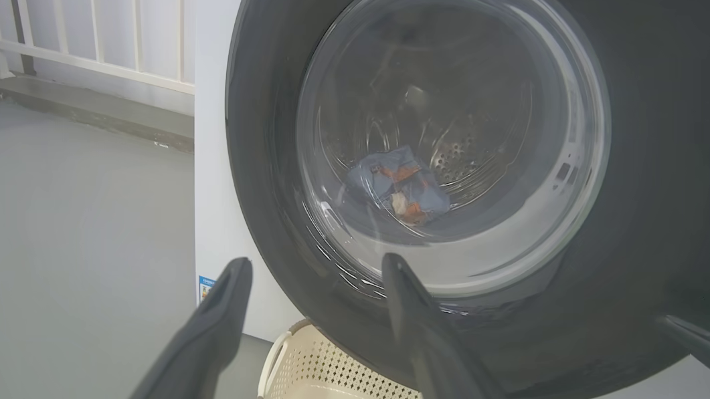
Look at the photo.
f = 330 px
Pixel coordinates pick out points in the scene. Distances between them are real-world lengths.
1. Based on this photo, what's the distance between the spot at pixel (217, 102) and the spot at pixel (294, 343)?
Approx. 37.8 centimetres.
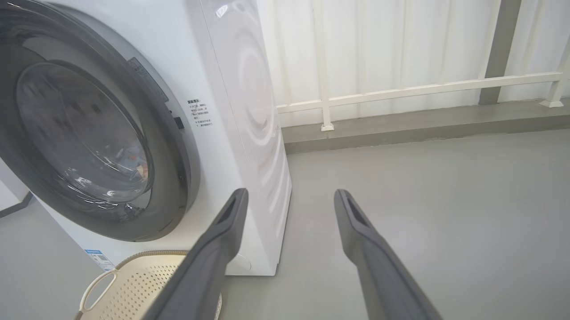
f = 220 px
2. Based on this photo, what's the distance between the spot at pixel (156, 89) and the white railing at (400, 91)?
Approx. 121.7 centimetres.
